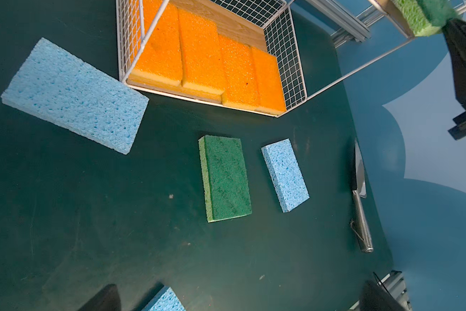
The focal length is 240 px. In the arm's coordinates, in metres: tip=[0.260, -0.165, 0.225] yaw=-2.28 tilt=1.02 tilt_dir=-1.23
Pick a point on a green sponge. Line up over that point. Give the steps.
Green sponge: at (222, 162)
Going straight down, the gripper lands at: (111, 260)
Gap right in the image ≈ 0.122 m
Gap up in the image ≈ 0.119 m
Image right, in the arm's axes = (cos(yaw), sin(yaw)) = (cos(-2.28), sin(-2.28)) = (-0.651, -0.759)
Image up, in the arm's axes = (-sin(yaw), cos(yaw)) = (0.759, -0.651)
Move = gap right · image right + gap up · image up = 0.122 · (-0.651, -0.759) + 0.119 · (0.759, -0.651) = (0.011, -0.170) m
New position = tip + move = (0.260, -0.165) + (0.011, -0.170) = (0.271, -0.335) m
Length of the move = √(0.011² + (-0.170)²) = 0.170 m
Lined up to begin with (within 0.02 m)? 0.170 ≥ 0.02, so no
